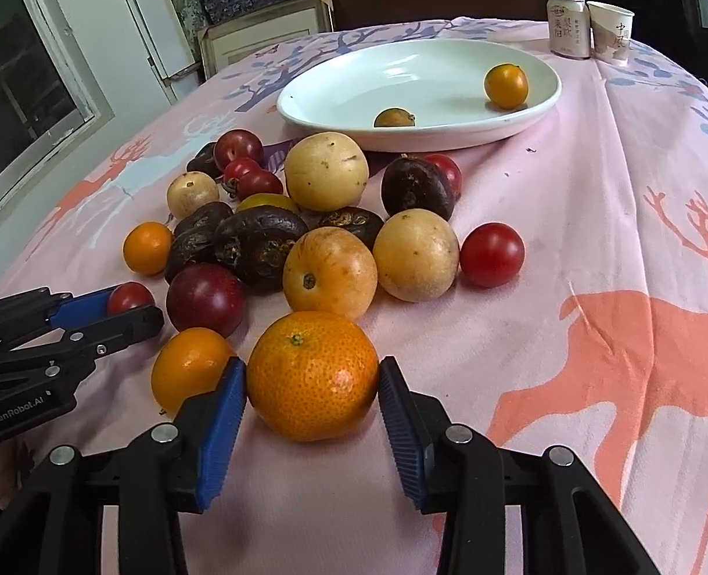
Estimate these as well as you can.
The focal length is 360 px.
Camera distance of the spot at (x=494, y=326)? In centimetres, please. Approximately 14.1 cm.
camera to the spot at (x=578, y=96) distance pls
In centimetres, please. I'd say 26.8 cm.
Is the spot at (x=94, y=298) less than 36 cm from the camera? Yes.
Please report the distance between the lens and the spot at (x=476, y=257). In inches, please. I'd say 5.8 in.
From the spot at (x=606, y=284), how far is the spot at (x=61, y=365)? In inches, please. 9.5 in
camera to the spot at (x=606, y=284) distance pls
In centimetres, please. Roughly 13.8 cm.
